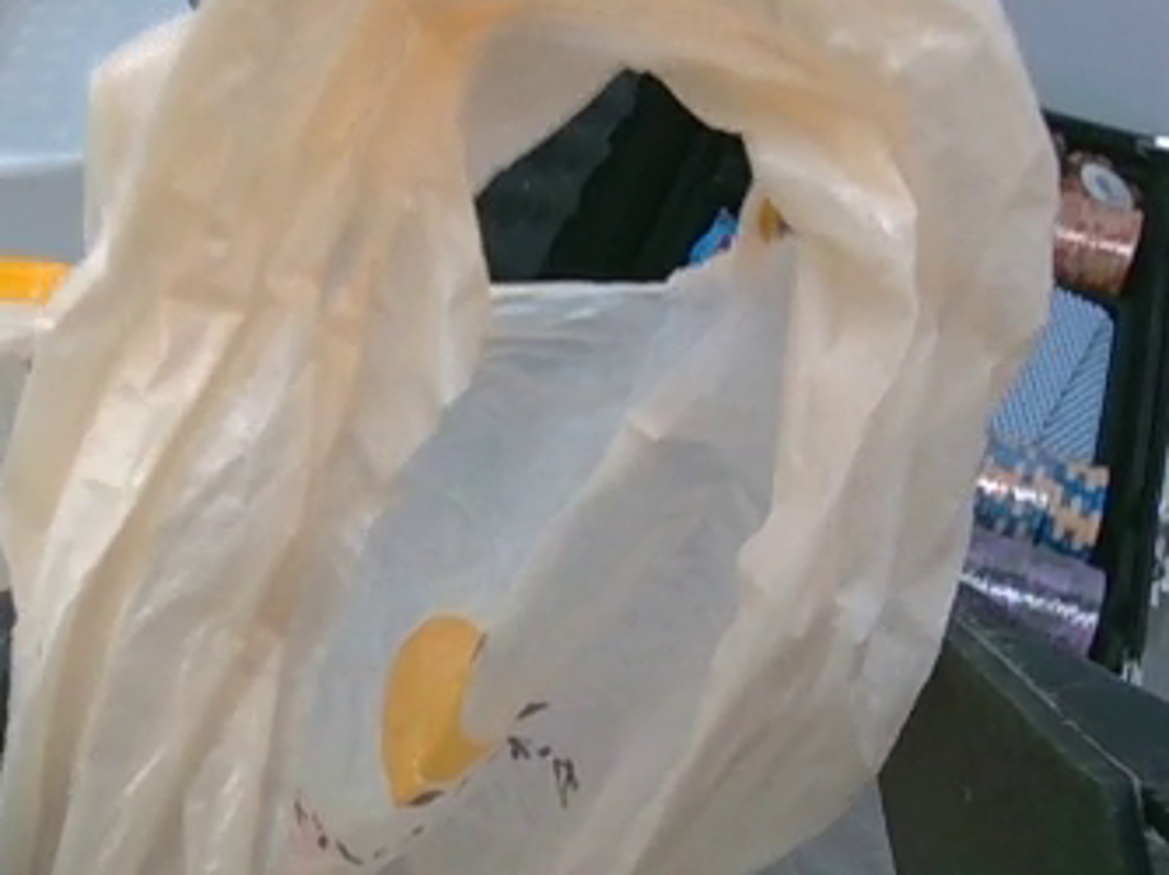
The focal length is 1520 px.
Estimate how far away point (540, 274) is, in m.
0.545
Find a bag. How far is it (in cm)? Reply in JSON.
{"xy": [481, 558], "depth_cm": 13.5}
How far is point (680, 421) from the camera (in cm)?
12.4
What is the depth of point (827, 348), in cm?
10.7
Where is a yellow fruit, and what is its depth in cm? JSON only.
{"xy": [449, 750], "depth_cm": 13.3}
